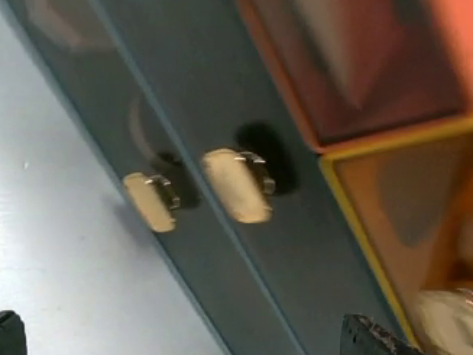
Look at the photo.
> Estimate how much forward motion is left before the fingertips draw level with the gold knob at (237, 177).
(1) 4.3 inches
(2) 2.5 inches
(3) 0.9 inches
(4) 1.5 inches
(1) 4.3 inches
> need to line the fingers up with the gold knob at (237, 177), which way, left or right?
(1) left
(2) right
(2) right
